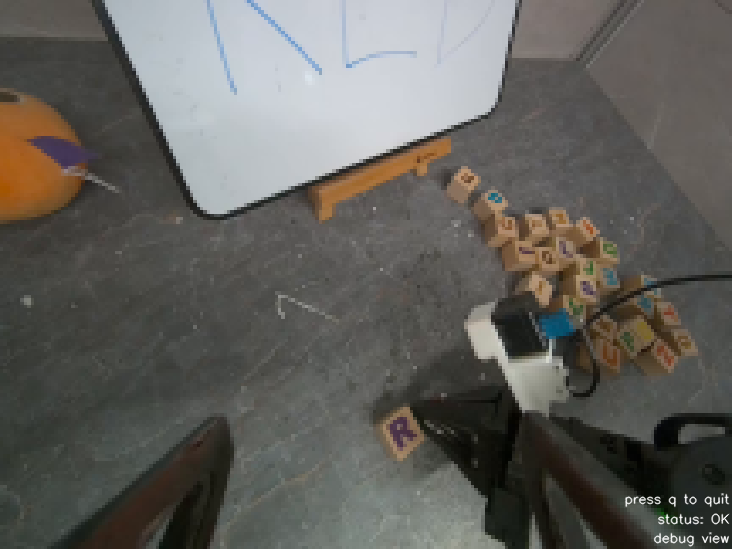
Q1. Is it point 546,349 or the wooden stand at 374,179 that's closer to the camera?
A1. point 546,349

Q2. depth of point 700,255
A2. 496 mm

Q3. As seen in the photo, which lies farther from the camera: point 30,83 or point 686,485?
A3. point 30,83

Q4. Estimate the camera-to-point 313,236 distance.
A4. 351 mm

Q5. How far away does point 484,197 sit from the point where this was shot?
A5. 396 mm

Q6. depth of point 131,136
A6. 352 mm

